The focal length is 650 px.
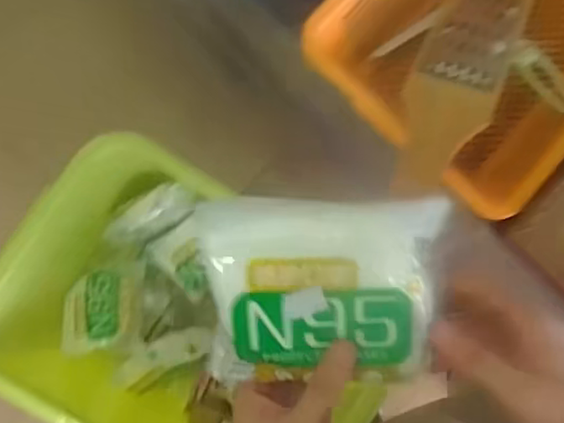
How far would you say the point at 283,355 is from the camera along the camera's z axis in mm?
402

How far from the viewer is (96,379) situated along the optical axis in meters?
1.035

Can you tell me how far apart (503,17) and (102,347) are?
2.413ft

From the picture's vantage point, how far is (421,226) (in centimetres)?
39.2

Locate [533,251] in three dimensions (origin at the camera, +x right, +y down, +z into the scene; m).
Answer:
(0.280, 0.044, 0.680)

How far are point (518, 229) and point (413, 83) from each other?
200 mm

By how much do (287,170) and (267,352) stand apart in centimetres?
99.9

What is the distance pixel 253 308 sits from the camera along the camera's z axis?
398 millimetres

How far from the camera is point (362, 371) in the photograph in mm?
400

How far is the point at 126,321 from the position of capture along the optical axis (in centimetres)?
104.6

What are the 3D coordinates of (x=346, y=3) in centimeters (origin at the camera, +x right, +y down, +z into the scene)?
(7.2, -21.5, 69.9)

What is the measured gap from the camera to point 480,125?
2.077 feet

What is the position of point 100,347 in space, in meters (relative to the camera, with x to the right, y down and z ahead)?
(-0.256, 0.206, 1.035)

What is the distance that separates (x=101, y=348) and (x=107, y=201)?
22.2 cm

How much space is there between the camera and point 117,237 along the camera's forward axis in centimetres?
102.3

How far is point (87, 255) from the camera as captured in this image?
1008 millimetres
